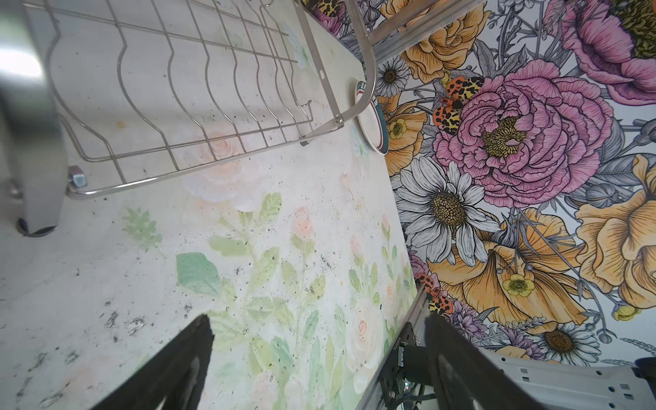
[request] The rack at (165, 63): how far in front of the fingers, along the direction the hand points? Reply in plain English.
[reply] To be level with the rack at (165, 63), the gripper must still advance 20 centimetres.
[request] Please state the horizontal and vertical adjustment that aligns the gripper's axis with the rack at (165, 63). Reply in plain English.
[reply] Aligning the claw with the rack at (165, 63) in the gripper frame takes 16 centimetres to the left and 10 centimetres up.
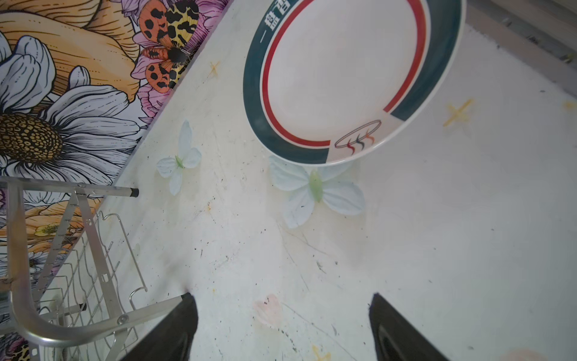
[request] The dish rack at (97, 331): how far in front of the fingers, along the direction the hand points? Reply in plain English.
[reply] To be level with the dish rack, the gripper must still advance 6 centimetres.
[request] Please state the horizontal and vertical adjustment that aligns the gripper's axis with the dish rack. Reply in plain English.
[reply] Aligning the claw with the dish rack in the gripper frame takes 19 centimetres to the left and 12 centimetres down.
